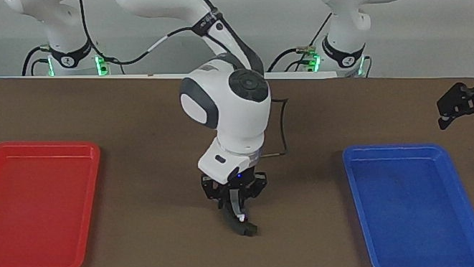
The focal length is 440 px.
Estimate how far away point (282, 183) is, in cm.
104.3
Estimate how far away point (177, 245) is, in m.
0.946
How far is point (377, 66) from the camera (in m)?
2.091
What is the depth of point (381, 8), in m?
1.834
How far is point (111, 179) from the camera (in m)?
1.041
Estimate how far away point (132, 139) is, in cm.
111.1
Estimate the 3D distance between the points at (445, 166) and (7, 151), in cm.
105.9
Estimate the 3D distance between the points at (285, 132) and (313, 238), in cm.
30.0
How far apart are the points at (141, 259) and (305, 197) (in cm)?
39.7
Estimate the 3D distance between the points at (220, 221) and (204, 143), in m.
0.221
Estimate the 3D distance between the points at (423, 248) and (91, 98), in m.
0.891
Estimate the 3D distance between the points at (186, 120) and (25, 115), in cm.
42.1
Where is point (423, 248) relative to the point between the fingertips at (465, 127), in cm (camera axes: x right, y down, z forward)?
0.1, 24.9, 15.7
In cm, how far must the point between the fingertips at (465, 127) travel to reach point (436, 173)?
29.6
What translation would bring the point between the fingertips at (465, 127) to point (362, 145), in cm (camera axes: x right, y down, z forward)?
-8.6, 2.1, 28.5
